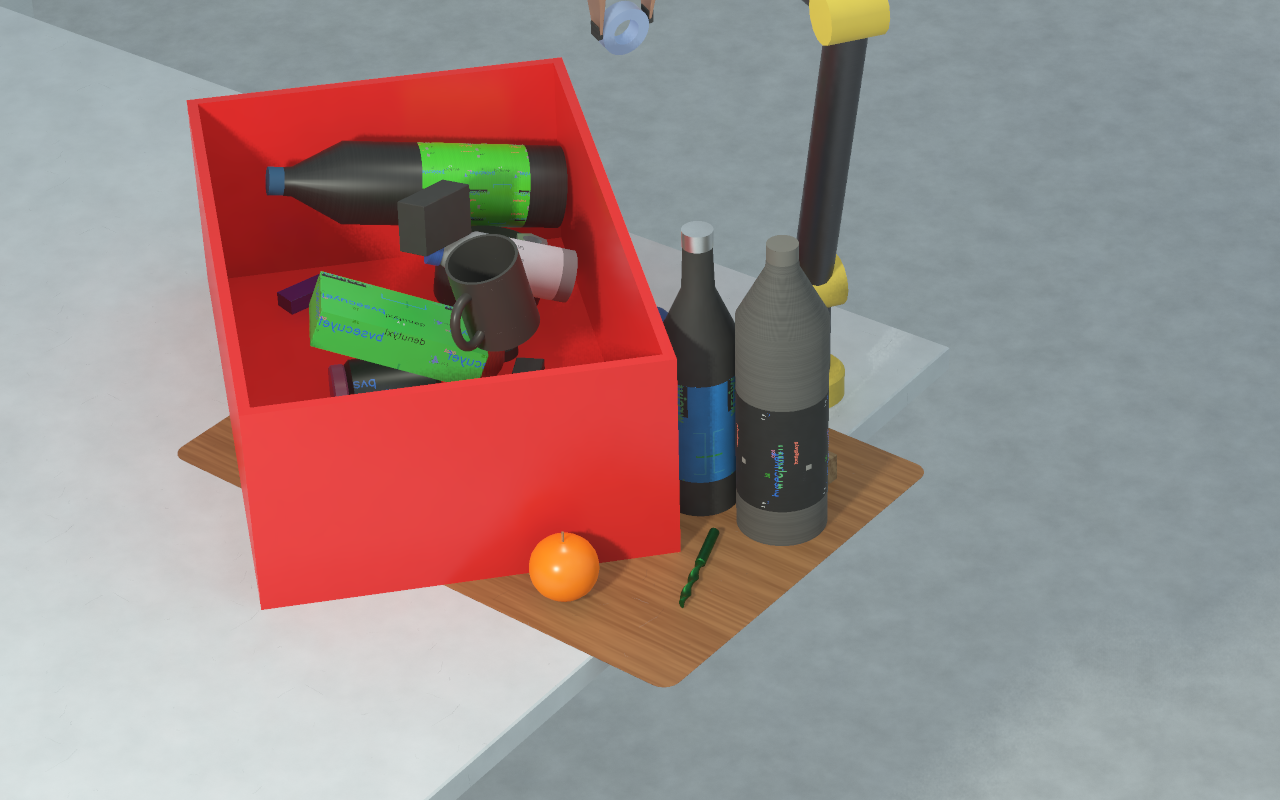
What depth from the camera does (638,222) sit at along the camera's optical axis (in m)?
5.18

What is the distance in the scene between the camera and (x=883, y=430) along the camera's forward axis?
4.67 meters

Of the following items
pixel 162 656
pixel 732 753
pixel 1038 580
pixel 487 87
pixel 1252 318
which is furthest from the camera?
pixel 1252 318

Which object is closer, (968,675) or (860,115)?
(968,675)

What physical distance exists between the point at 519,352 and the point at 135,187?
578 mm

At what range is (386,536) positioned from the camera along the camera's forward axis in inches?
115.14

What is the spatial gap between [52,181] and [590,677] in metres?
1.08

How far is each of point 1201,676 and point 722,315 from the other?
57.97 inches

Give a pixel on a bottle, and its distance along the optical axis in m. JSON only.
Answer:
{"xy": [414, 167], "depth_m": 3.284}

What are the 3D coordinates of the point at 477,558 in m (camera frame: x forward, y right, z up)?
(2.959, -0.153, -0.149)

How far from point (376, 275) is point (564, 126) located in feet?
0.89

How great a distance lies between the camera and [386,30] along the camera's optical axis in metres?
5.76

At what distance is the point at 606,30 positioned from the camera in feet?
11.58

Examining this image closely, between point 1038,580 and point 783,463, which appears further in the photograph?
point 1038,580

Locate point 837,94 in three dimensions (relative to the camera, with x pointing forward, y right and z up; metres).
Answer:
(2.932, 0.184, 0.284)

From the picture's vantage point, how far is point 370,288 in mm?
3129

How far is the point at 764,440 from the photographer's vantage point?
2.94 metres

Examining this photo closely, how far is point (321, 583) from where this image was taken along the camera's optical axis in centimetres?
294.0
